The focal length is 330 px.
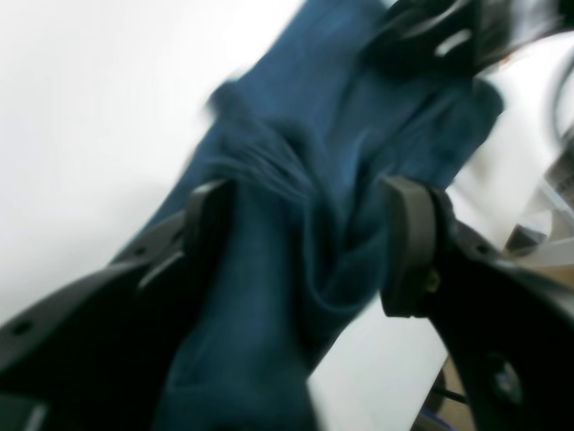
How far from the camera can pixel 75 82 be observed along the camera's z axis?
8.57 inches

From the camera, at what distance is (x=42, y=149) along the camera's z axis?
0.679 feet

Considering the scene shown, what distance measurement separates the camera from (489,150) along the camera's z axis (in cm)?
26.2

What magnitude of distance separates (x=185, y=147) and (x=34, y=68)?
0.335 feet

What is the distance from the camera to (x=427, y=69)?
213mm

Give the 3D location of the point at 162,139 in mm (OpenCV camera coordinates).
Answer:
(-80, -49, 219)

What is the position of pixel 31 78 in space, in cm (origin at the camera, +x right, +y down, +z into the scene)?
(-15.7, -8.5, 21.4)

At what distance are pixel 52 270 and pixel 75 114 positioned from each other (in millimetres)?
96

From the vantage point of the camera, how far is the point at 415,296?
0.09m

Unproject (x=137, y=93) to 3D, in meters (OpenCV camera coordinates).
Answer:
(-0.096, -0.079, 0.222)

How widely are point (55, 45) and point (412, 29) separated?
0.23 metres

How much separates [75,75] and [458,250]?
0.808 ft

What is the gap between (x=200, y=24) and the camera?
0.24 m

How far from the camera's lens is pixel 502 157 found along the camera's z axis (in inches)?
10.39

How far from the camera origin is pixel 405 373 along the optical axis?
0.734ft

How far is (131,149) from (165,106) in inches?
1.42

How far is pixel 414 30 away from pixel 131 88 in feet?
0.62

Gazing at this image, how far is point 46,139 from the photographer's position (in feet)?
0.68
